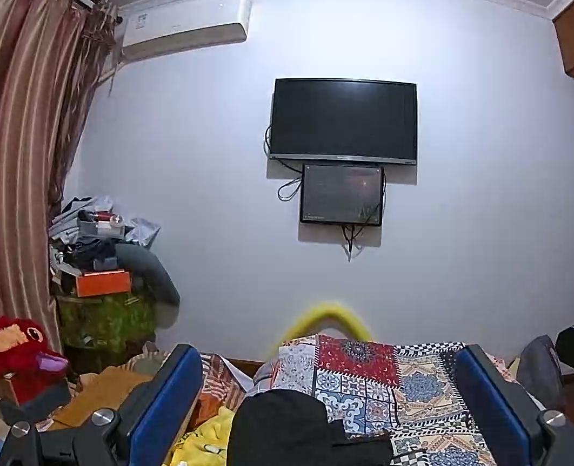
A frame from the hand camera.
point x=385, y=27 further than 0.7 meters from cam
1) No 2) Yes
2
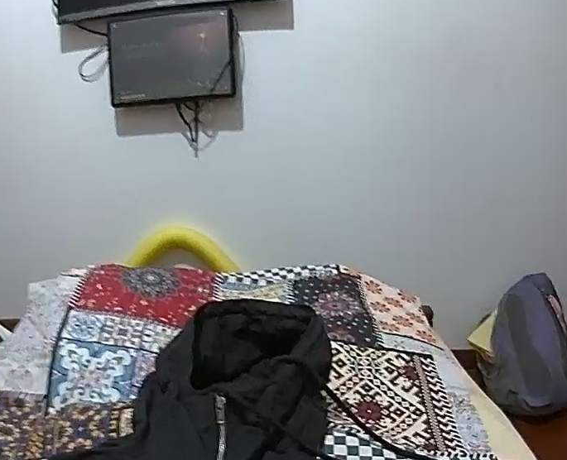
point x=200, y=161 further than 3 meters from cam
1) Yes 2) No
2
